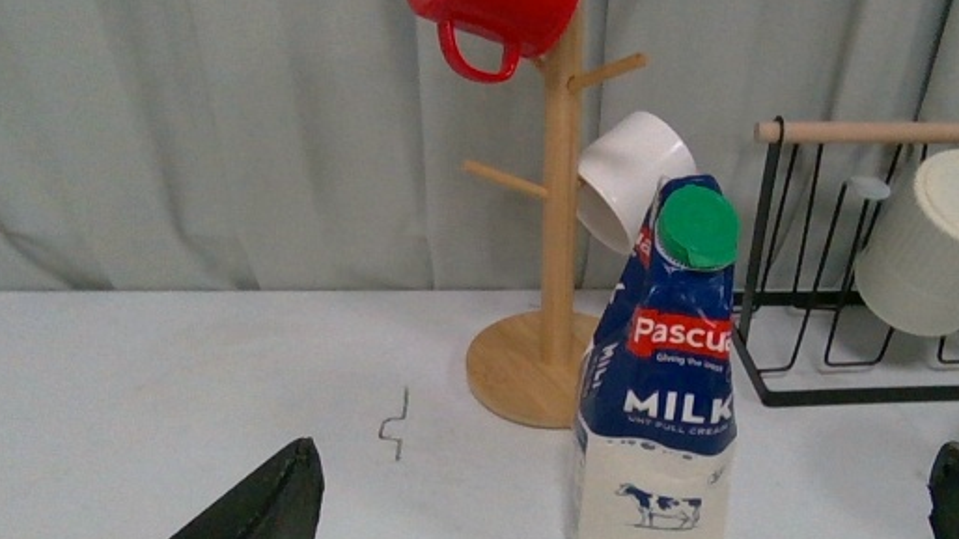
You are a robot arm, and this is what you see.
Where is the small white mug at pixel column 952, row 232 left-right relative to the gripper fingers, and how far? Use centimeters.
21.9 centimeters right, more or less.
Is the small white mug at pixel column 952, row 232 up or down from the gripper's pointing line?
The gripper should go down.
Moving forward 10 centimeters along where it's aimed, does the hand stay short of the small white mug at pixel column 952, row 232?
yes
